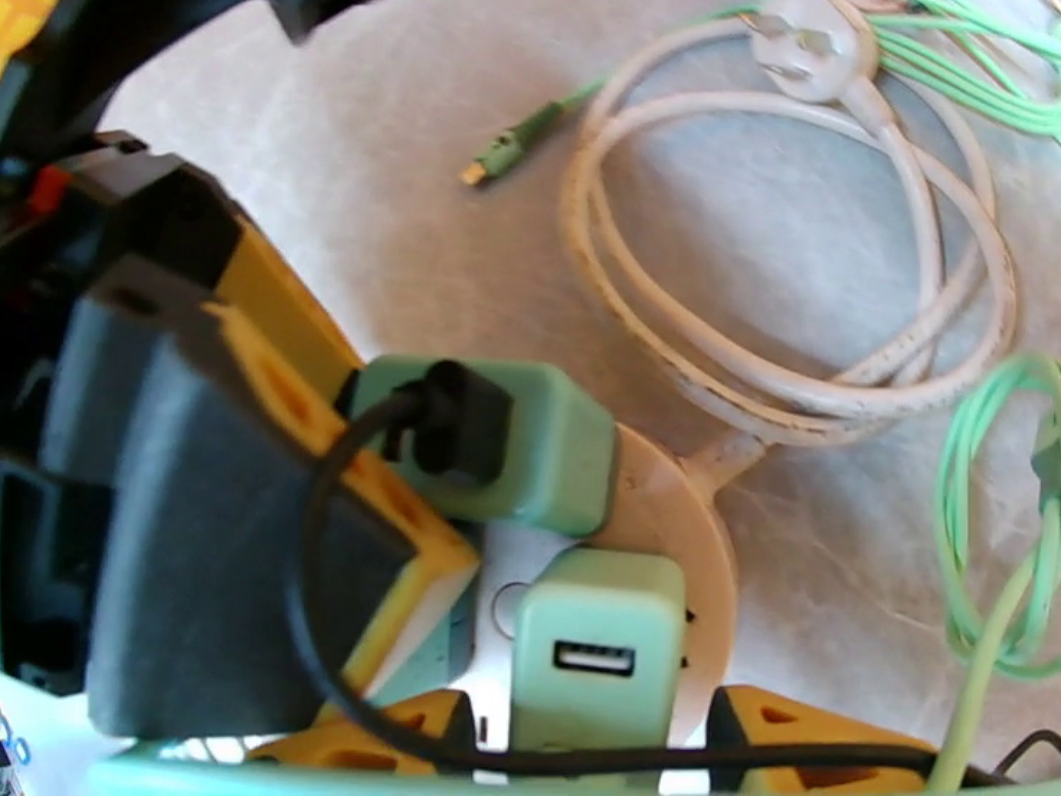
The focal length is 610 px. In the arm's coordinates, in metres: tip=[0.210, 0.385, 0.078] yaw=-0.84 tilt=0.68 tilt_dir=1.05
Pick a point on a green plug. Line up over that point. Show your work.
Green plug: at (596, 632)
Going straight down, the gripper lands at: (601, 692)
Gap right in the picture ≈ 0.001 m
Gap up in the picture ≈ 0.012 m
Picture right, in the arm's axes = (cos(yaw), sin(yaw)) = (cos(-0.84), sin(-0.84)) = (0.667, -0.745)
Picture up, in the arm's axes = (-sin(yaw), cos(yaw)) = (0.745, 0.667)
Move = gap right × picture right + gap up × picture up = 0.001 × (0.667, -0.745) + 0.012 × (0.745, 0.667) = (0.010, 0.007) m
New position = tip + move = (0.210, 0.385) + (0.010, 0.007) = (0.220, 0.392) m
Length of the move = √(0.010² + 0.007²) = 0.012 m
Already lined up (within 0.02 m)? 0.012 < 0.02, so yes
